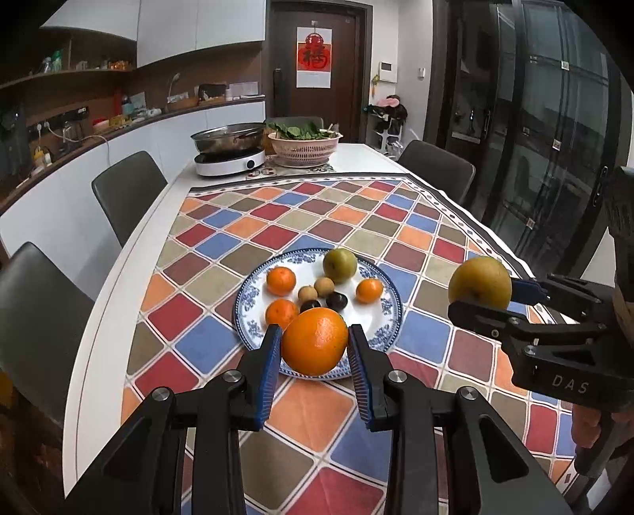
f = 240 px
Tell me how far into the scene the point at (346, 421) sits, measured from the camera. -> Around 0.21 meters
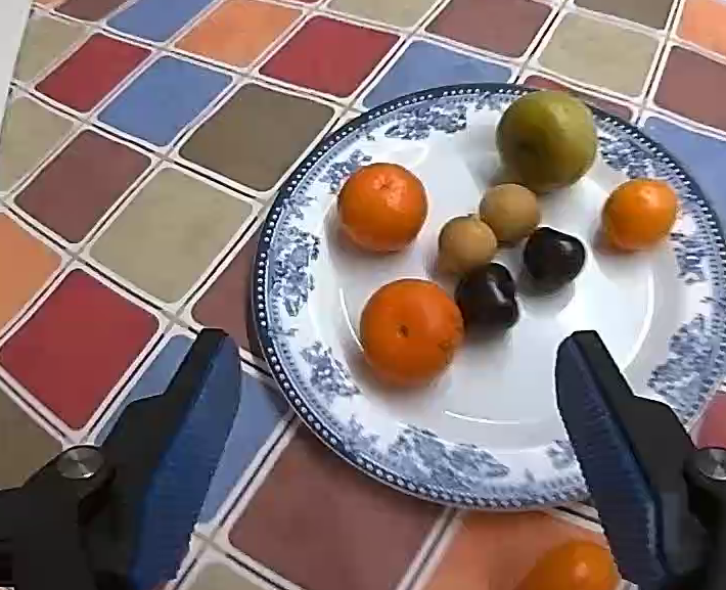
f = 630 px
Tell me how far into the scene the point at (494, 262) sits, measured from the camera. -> Around 0.28 meters
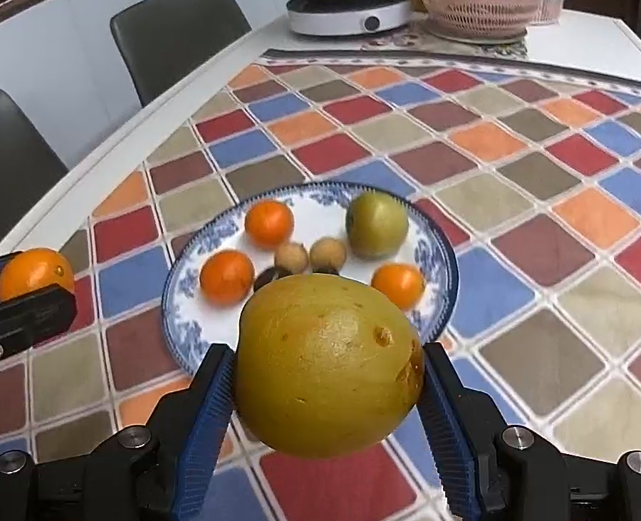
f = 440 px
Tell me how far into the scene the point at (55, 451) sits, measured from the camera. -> Around 0.25 meters
